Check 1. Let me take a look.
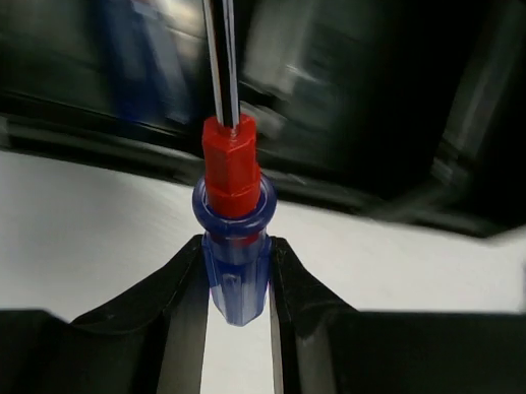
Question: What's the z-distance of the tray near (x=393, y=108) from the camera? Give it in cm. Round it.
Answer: 27

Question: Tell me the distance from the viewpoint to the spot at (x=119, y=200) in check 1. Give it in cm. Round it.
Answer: 24

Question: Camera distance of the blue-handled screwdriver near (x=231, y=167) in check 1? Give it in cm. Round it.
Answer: 9

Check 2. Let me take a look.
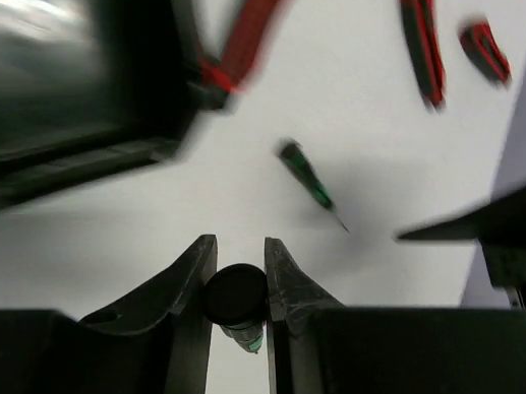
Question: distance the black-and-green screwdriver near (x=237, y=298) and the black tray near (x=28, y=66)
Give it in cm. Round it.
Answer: 19

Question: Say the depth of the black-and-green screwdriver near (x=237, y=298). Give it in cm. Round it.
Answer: 11

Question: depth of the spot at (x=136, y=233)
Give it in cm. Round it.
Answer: 29

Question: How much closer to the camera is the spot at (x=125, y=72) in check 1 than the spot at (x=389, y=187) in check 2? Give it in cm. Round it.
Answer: 26

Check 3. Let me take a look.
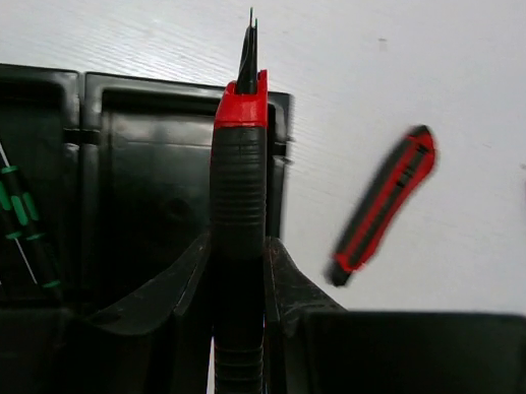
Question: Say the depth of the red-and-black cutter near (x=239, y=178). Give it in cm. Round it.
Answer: 12

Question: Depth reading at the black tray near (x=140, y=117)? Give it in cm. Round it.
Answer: 29

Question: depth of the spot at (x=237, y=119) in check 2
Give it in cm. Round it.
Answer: 32

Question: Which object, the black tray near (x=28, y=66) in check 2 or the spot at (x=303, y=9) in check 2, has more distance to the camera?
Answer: spot at (x=303, y=9) in check 2

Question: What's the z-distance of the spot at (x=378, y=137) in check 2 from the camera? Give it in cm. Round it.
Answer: 44

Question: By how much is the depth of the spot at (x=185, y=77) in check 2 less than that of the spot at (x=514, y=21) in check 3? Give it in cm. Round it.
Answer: 17

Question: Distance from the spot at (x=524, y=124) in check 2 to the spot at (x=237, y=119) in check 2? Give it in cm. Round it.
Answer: 62

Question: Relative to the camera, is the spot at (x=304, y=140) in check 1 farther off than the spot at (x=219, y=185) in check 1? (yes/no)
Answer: yes

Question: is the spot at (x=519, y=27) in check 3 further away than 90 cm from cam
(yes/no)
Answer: no

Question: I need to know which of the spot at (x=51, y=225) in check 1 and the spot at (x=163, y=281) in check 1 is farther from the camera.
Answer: spot at (x=51, y=225) in check 1

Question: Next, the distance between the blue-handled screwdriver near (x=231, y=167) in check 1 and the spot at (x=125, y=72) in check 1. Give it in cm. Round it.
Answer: 16

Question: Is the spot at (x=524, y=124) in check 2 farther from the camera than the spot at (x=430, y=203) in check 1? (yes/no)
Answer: yes

